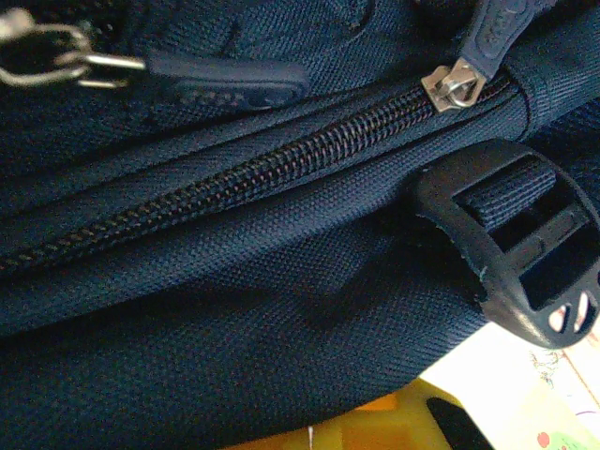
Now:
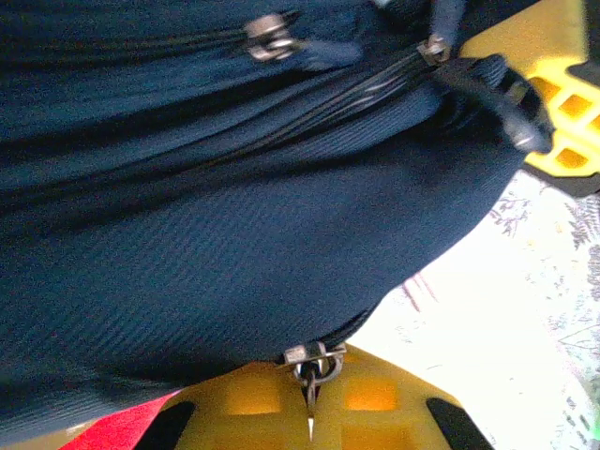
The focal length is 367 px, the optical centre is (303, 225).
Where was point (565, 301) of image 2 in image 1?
out of view
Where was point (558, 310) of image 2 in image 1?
out of view
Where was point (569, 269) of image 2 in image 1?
out of view
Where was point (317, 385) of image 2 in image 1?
on the gripper
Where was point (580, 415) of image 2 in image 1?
out of view
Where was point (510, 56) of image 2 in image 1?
out of view
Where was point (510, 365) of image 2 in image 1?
out of view
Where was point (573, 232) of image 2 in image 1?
out of view
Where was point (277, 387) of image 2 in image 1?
on the gripper
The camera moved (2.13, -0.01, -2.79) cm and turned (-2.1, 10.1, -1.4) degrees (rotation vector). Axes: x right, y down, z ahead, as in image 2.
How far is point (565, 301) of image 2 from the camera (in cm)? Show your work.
Match in image 1: out of view, so can't triangulate
Depth by eye ~ 35.5 cm
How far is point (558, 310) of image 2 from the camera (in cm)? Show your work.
Match in image 1: out of view, so can't triangulate
Depth by eye ~ 34.5 cm
